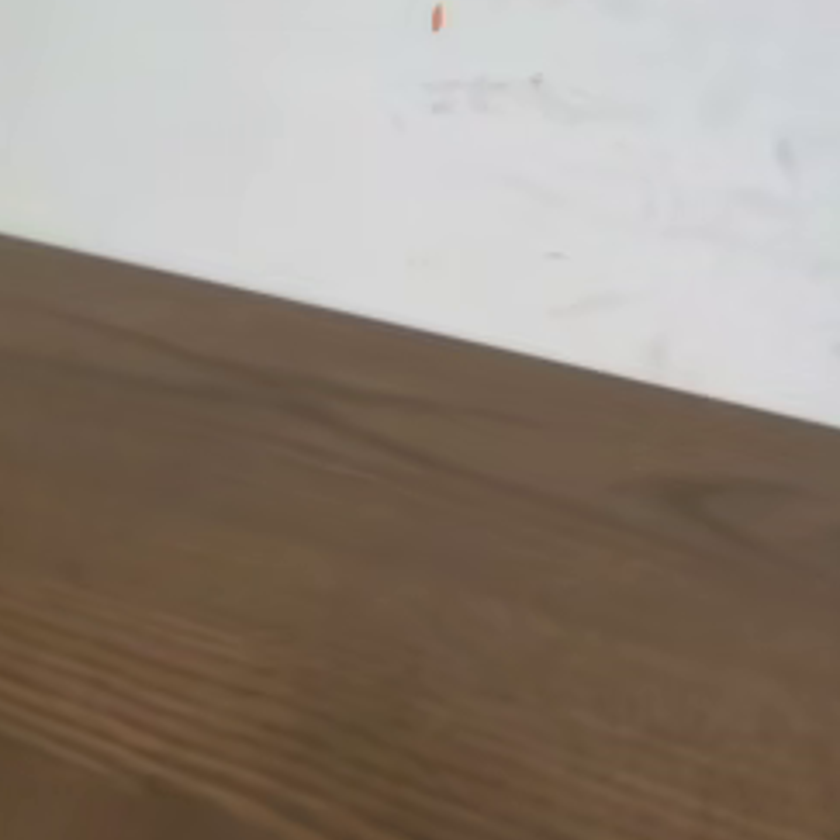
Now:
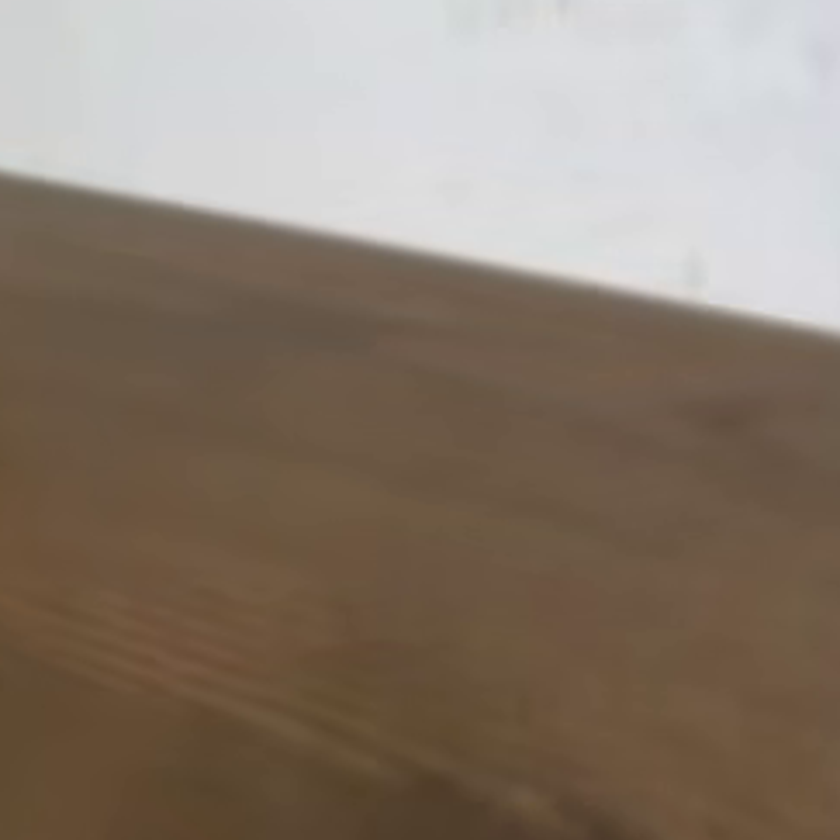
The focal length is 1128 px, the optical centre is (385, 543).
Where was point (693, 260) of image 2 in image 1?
[658, 343]
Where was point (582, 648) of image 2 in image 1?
[540, 730]
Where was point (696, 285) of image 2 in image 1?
[661, 366]
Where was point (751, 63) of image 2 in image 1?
[719, 157]
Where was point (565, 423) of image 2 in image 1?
[529, 500]
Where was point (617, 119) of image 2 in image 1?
[587, 203]
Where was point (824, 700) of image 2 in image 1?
[779, 789]
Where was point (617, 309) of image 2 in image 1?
[583, 387]
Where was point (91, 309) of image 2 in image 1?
[61, 369]
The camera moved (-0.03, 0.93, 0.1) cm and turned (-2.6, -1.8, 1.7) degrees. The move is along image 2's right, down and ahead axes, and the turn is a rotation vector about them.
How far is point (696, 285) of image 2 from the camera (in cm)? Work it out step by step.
In image 1: (661, 366)
Lens distortion: small
Without the rotation = (661, 366) rotated by (2.6, 1.8, -1.7) degrees = (695, 303)
Parallax in y = 303 - 285 = 18 px
Pixels from centre = 303 - 543 = -240 px
Depth = (focal length * move down - pixels from centre * move ahead) / parallax = (1128 * 0.93 - (-240) * 0.1) / 18 = (1049.04 - (-24)) / 18 = 1073.04 / 18 = 59.6 cm
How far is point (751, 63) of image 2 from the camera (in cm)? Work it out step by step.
In image 1: (719, 157)
Lens distortion: small
Without the rotation = (719, 157) rotated by (2.6, 1.8, -1.7) degrees = (751, 84)
Parallax in y = 84 - 63 = 21 px
Pixels from centre = 84 - 543 = -459 px
Depth = (focal length * move down - pixels from centre * move ahead) / parallax = (1128 * 0.93 - (-459) * 0.1) / 21 = (1049.04 - (-45.9)) / 21 = 1094.94 / 21 = 52.1 cm
